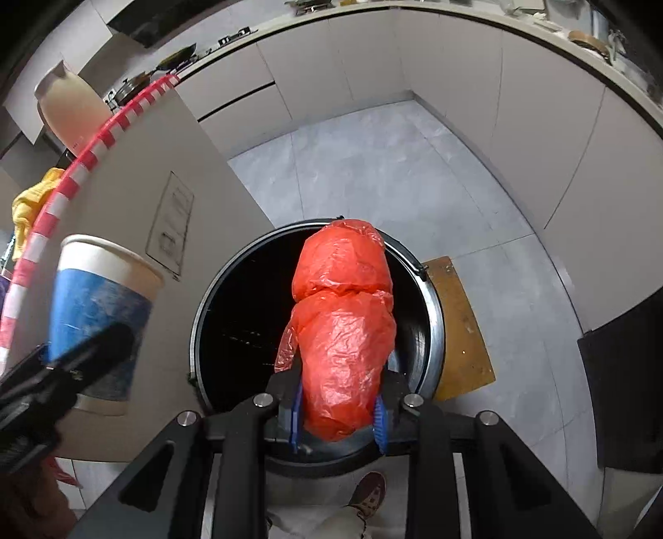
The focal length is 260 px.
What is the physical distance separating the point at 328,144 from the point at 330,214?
593 millimetres

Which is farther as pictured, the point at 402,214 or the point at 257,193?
the point at 257,193

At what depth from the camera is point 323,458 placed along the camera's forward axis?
162 millimetres

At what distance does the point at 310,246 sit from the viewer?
140mm

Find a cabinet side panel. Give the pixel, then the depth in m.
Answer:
(137, 199), 0.276 m

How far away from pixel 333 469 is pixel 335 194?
3.915 feet

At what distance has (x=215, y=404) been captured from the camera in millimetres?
214

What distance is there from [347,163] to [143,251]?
1.214 meters

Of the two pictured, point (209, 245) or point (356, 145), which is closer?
point (209, 245)

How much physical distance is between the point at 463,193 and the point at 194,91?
5.487 feet

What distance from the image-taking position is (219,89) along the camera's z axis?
1.132 meters

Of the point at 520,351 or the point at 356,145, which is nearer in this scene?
the point at 520,351

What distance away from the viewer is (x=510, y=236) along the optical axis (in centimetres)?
86.9

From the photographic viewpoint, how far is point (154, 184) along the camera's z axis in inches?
12.55

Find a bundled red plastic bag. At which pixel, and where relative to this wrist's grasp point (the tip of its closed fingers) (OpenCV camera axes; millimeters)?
[344,332], offset (3, -18, -28)

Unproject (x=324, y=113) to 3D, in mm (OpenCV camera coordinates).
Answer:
(-69, -1206, 1493)

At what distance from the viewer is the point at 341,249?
134 millimetres

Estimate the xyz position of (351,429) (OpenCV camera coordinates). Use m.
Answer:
(0.007, 0.057, 0.089)

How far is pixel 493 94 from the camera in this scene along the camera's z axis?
648mm
